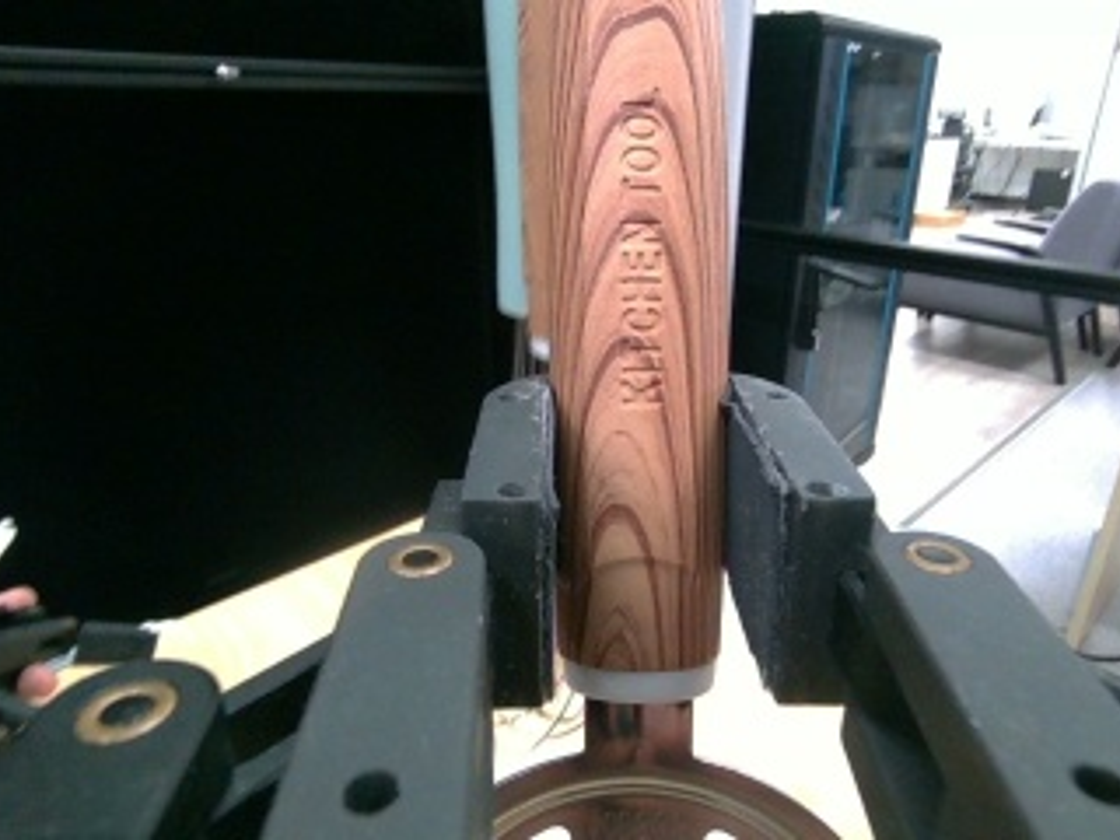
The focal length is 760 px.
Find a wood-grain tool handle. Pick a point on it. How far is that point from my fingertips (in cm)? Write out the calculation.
Where the fingertips would meet: at (653, 464), depth ≈ 11.2 cm
Wood-grain tool handle: at (635, 201), depth ≈ 9.4 cm
Ahead = object depth - fingertip depth = 9.4 - 11.2 = -1.8 cm
Right of the fingertips ≈ -0.4 cm
Down from the fingertips ≈ -3.4 cm
Straight-line distance = √(ahead² + right² + down²) = √((-1.8)² + (-0.4)² + (-3.4)²) = 3.9 cm
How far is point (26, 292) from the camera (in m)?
0.97
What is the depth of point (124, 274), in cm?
103.9
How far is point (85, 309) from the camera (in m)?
1.02
